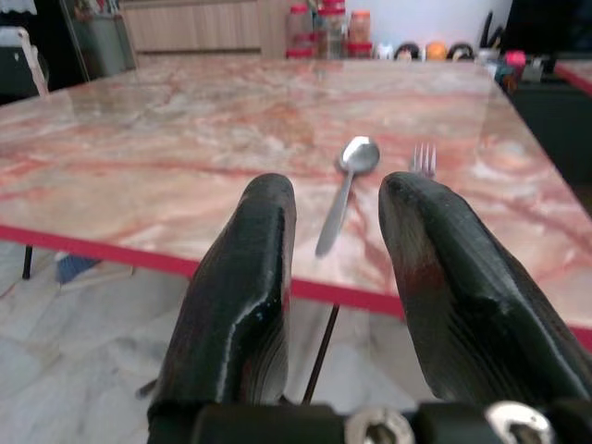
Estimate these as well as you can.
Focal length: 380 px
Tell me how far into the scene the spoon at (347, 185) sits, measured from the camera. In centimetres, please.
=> about 33.9 cm
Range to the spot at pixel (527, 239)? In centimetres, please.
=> about 26.6 cm
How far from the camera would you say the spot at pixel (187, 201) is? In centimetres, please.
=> about 34.4 cm
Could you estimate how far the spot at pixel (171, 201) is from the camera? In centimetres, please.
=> about 34.5 cm
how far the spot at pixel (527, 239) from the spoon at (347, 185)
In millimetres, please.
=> about 149 mm
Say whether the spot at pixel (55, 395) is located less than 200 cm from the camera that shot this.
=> yes
